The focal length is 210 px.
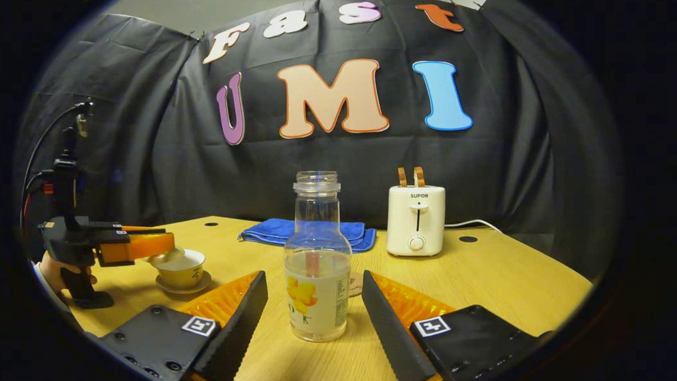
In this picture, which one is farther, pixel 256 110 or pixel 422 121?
pixel 256 110

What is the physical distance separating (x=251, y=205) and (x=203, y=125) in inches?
18.55

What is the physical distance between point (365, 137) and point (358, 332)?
0.545m

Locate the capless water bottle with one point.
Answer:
(317, 270)

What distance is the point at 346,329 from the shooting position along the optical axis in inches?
6.79

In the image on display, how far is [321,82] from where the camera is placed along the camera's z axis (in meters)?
0.583

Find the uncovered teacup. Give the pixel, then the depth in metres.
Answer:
(182, 268), 0.182 metres

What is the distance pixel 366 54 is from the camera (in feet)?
1.767

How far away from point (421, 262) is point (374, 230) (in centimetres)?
20.7

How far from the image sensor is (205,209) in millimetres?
752

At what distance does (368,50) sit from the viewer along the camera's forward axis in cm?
53.5

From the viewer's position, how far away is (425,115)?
0.532 metres

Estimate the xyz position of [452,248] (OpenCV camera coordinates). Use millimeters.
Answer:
(273, 154, 408)

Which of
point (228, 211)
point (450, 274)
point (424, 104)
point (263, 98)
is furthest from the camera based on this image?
point (228, 211)

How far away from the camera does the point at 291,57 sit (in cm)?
59.3

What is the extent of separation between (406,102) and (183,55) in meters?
1.170

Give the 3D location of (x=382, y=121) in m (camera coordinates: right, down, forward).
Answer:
(0.134, -0.230, 0.563)

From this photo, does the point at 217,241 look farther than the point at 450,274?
Yes

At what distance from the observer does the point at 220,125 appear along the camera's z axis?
68.6cm
